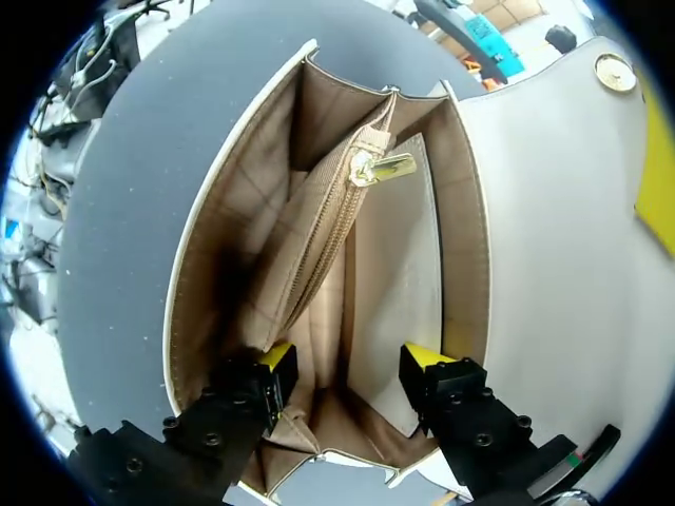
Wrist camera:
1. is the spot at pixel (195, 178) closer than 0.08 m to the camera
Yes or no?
No.
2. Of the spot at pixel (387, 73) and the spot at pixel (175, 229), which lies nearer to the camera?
The spot at pixel (175, 229).
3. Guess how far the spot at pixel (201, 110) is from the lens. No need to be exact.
0.12 m.
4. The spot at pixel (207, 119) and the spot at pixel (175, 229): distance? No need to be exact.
0.09 m.
